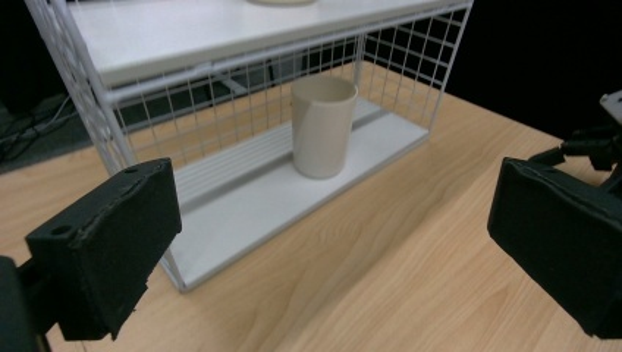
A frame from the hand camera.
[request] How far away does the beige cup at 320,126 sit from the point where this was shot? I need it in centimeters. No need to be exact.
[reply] 33 centimeters
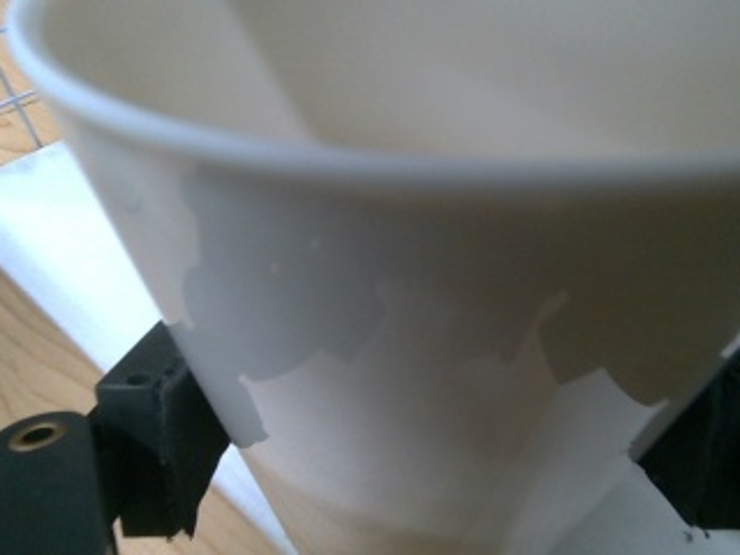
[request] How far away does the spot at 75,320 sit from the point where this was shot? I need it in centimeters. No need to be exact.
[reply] 16 centimeters
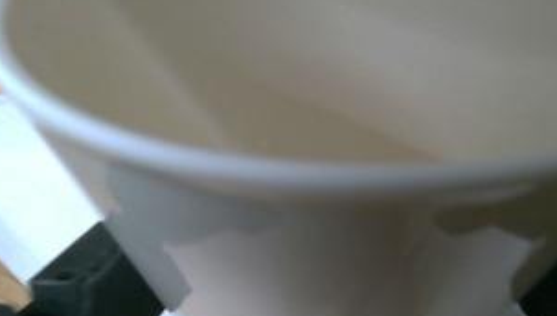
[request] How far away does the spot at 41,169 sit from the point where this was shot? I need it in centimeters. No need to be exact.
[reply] 17 centimeters
